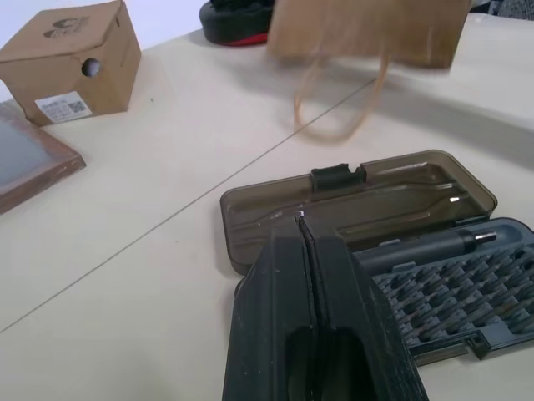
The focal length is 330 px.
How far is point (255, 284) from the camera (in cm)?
6.8
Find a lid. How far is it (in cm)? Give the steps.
Position in the image: (359, 200)
Edges: (225, 234), (475, 178)
Apparent span = √((475 − 225)² + (234 − 178)²) = 256 px
Physical span ≈ 20.6 cm
Depth = focal length × physical span / apparent span = 330 × 20.6 / 256 = 26.6 cm
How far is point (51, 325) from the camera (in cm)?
21.0
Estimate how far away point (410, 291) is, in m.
0.192
